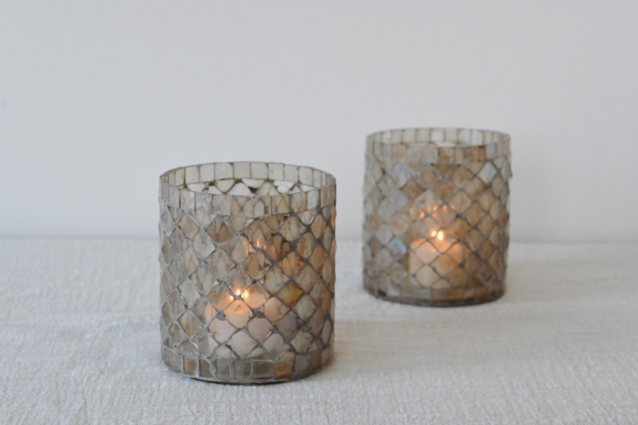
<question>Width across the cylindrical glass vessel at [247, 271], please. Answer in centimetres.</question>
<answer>About 10 cm.</answer>
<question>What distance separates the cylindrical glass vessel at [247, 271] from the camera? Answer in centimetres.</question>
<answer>Maybe 63 cm.</answer>
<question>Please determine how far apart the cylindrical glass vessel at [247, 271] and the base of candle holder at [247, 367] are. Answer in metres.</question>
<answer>The distance is about 0.06 m.</answer>
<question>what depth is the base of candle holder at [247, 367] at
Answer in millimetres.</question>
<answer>641 mm from the camera.</answer>
